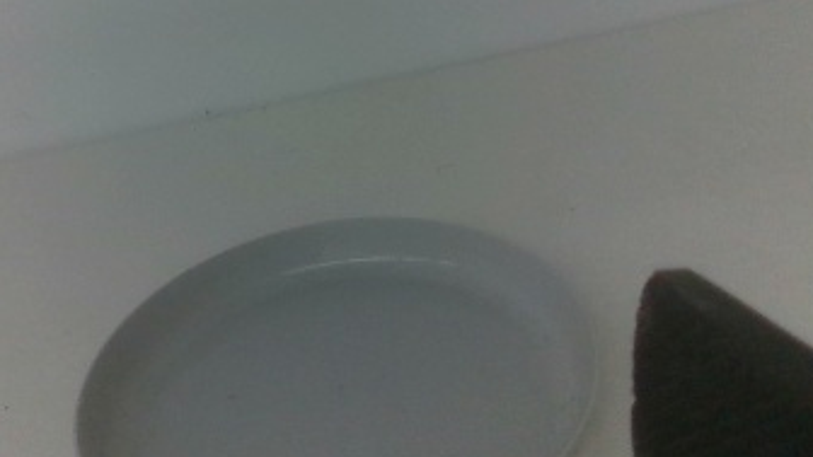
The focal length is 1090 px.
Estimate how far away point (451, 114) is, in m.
0.598
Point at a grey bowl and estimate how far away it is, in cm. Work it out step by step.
Position in the image: (337, 371)
Edges: (93, 367), (594, 367)
Size in the image = 594 − 93 = 501 px
True size ≈ 18.9 cm
Distance = focal length × true size ÷ size in the image = 1090 × 18.9 ÷ 501 = 41.1 cm
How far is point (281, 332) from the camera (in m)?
0.448
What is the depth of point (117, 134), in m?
0.662
